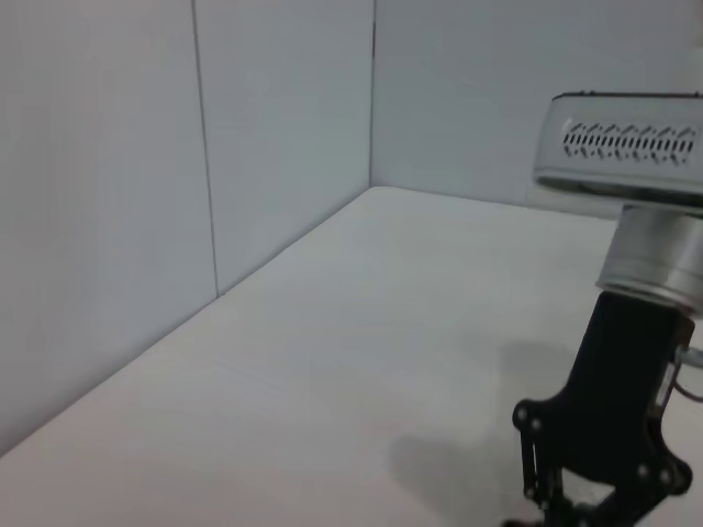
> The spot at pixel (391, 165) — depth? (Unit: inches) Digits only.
37.7
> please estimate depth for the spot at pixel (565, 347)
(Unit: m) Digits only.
0.600
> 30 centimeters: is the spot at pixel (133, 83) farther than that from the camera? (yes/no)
yes
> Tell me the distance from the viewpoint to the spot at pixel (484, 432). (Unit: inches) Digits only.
19.4
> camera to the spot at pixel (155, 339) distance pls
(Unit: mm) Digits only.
594
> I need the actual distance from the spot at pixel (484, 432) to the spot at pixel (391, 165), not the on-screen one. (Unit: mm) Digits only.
536
